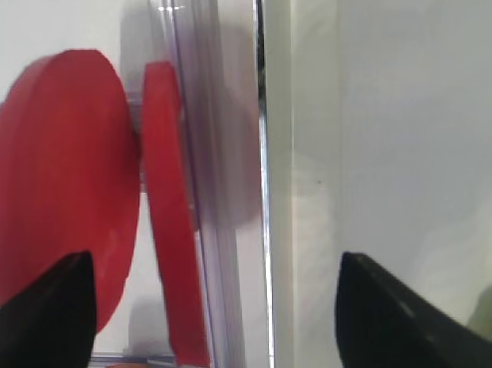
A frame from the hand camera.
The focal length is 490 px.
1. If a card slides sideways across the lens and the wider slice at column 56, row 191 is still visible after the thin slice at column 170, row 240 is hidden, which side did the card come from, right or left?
right
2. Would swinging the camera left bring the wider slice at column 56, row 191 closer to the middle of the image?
yes
